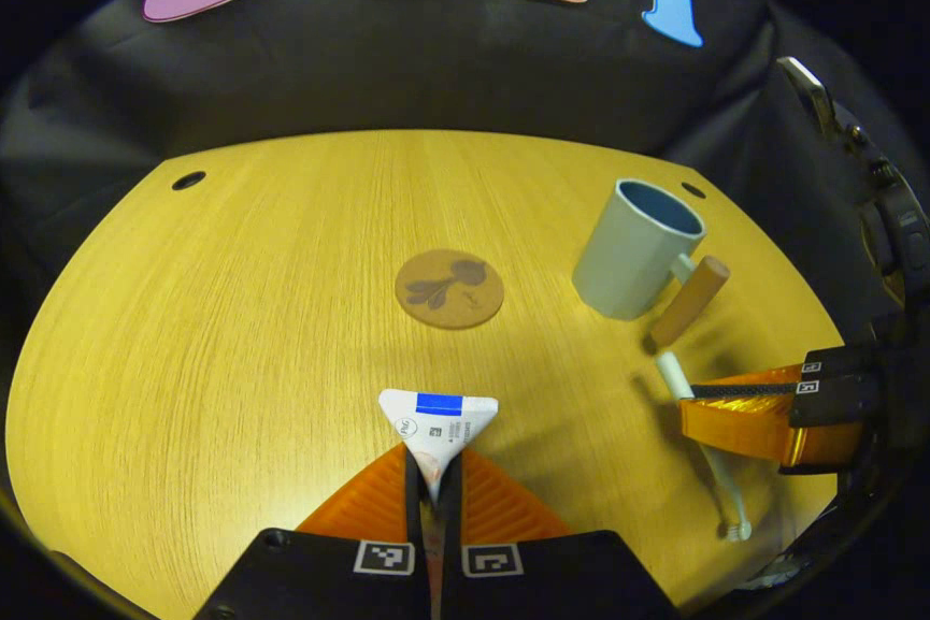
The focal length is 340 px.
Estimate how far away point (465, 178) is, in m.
0.398
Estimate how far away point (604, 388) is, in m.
0.223
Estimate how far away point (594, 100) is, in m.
0.462
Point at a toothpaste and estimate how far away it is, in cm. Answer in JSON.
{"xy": [438, 422], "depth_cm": 12.9}
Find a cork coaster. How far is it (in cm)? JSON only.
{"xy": [449, 288], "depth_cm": 27.2}
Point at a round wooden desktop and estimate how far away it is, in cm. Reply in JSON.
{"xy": [205, 348], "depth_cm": 21.5}
